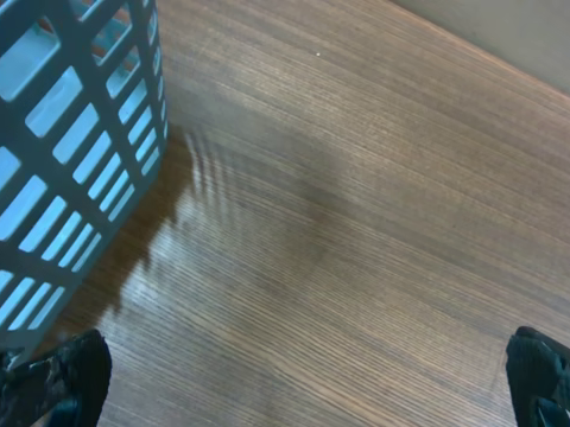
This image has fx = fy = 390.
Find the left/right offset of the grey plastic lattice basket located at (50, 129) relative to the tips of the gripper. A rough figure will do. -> Left 98 mm.
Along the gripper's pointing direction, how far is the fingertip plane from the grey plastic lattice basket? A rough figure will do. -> 72 mm.
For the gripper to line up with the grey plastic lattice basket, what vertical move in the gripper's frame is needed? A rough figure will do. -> Up 37 mm.
